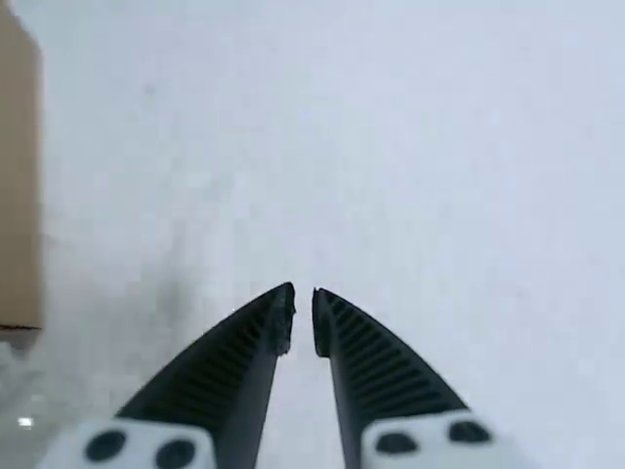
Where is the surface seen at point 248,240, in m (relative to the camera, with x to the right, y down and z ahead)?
(-0.037, 0.003, 0.218)

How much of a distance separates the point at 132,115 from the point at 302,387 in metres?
0.163

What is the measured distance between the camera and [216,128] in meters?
0.233

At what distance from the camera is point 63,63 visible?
0.239 metres

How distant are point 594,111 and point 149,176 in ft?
0.813

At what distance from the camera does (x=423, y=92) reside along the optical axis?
0.806 ft

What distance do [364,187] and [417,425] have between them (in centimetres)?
16.0

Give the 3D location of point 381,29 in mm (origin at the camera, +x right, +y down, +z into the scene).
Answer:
(34, -118, 255)

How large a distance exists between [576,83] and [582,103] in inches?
0.50

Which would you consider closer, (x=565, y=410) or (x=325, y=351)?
(x=325, y=351)

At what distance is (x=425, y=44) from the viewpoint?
0.835 ft

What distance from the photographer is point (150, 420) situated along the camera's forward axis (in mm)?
81

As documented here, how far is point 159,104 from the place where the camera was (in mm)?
235

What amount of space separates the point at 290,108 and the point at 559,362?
18.6 centimetres

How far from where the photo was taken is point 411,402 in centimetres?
8.8

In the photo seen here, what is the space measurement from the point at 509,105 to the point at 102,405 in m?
0.256

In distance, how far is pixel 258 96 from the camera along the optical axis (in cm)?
24.0

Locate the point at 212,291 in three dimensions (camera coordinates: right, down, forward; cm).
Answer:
(-5.2, 2.7, 21.0)

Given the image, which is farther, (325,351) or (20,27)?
(20,27)

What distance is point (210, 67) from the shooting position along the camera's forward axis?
9.56 inches

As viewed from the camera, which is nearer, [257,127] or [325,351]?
[325,351]
